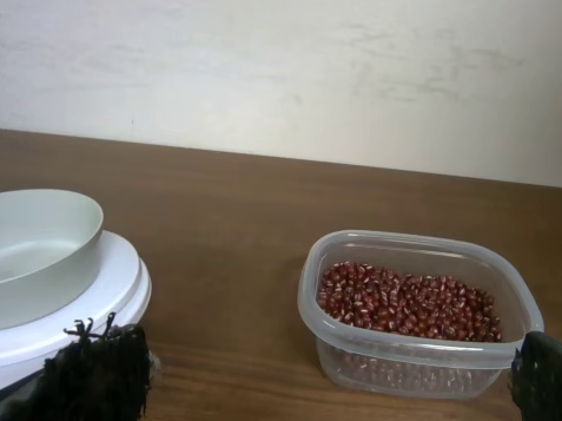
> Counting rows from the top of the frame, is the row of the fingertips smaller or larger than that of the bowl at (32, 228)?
larger
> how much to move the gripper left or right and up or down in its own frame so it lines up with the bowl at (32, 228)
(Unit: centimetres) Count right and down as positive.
(-24.9, 7.1)
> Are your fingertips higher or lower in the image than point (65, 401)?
higher
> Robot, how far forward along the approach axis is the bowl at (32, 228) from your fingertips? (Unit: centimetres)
19.9
